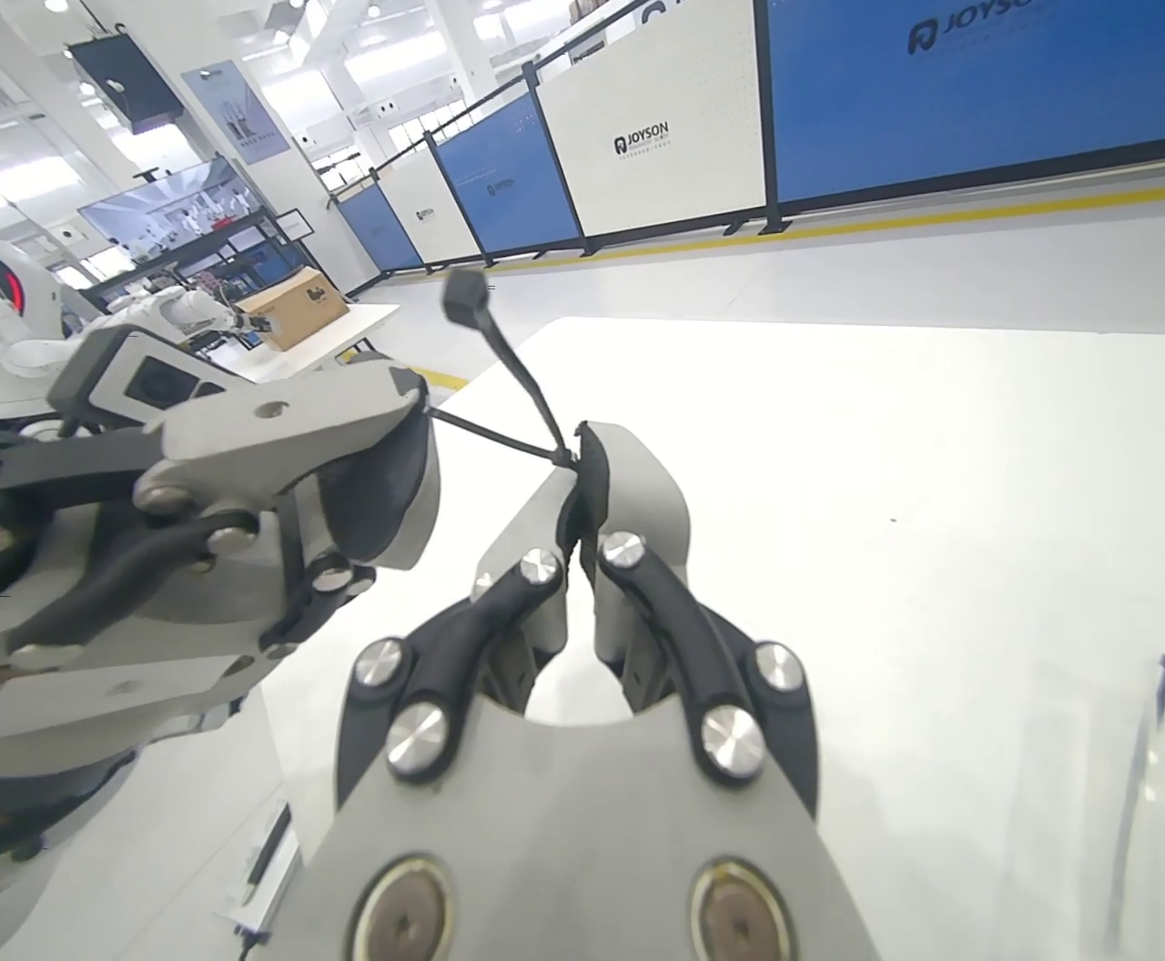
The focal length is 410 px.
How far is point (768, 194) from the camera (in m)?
2.090
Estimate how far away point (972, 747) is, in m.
0.176
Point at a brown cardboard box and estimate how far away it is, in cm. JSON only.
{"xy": [301, 305], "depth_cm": 146.7}
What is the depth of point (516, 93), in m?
2.614
